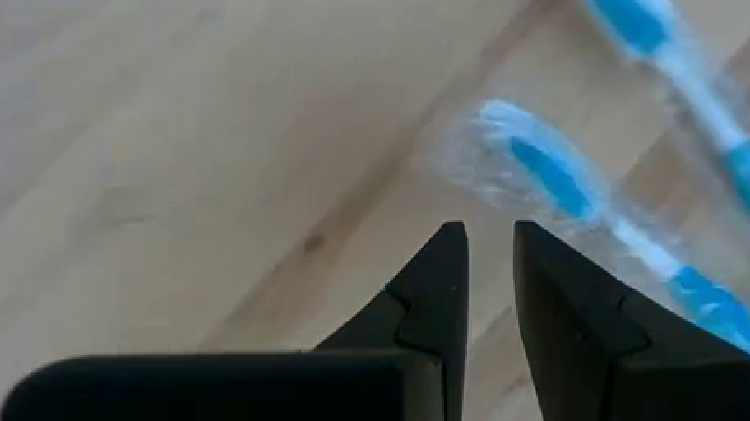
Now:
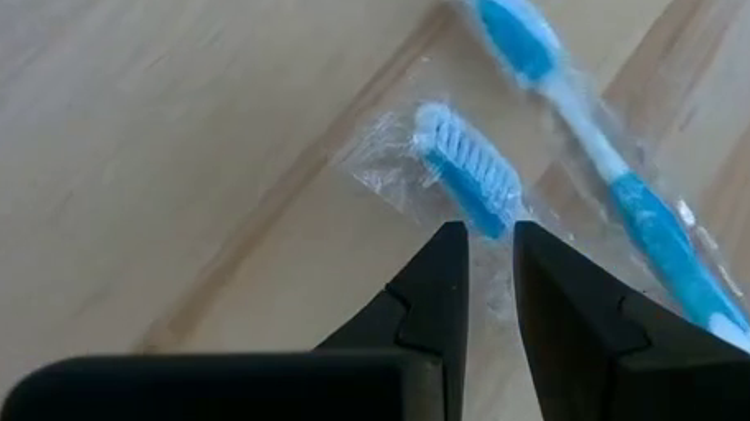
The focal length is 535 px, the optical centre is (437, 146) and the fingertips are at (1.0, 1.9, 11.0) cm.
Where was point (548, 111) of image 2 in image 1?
[659, 82]
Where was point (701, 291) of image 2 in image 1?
out of view
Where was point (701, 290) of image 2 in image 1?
out of view
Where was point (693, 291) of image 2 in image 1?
out of view
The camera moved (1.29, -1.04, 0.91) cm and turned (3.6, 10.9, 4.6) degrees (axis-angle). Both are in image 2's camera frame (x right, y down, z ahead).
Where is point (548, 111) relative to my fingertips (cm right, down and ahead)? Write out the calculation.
Same point in image 1: (659, 82)
Lens distortion: small
With the camera's turn undone = (659, 82) rotated by (-3.6, -10.9, -4.6) degrees = (542, 106)
Shift in x = 542 - 548 = -6 px, too small to triangulate
Estimated depth: about 12.9 cm
Right of the camera = (x - centre x) * depth / focal length = (548 - 437) * 12.9 / 535 = 2.7 cm
Down from the camera = (y - centre y) * depth / focal length = (111 - 146) * 12.9 / 535 = -0.8 cm
From the fingertips = (right, down, depth) - fingertips = (2.7, -0.8, 12.9) - (1.0, 1.9, 11.0) = (1.7, -2.7, 1.9) cm
Between the fingers? no
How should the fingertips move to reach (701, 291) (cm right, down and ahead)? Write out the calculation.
Same point in image 1: out of view, so can't triangulate
Estimated depth: about 14.1 cm
Right of the camera = (x - centre x) * depth / focal length = (701 - 437) * 14.1 / 535 = 7.0 cm
Down from the camera = (y - centre y) * depth / focal length = (291 - 146) * 14.1 / 535 = 3.8 cm
From the fingertips = (right, down, depth) - fingertips = (7.0, 3.8, 14.1) - (1.0, 1.9, 11.0) = (6.0, 1.9, 3.1) cm
Between the fingers? no
